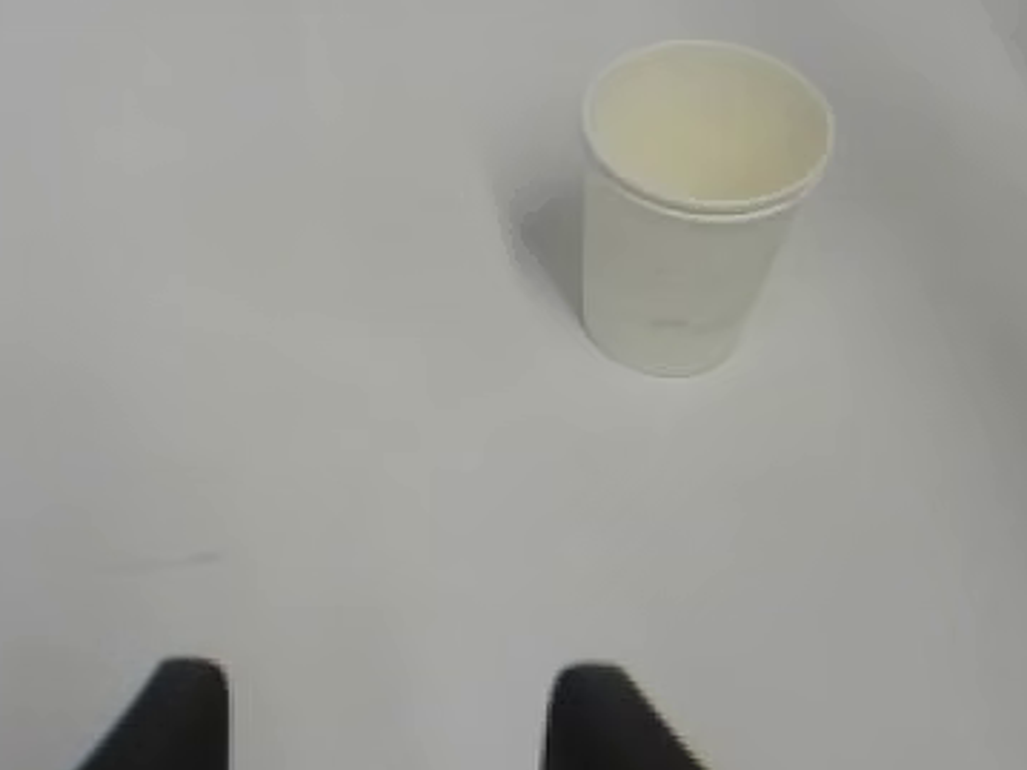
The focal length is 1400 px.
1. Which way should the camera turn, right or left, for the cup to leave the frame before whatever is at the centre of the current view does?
Left
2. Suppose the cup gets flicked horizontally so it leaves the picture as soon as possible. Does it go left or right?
Right
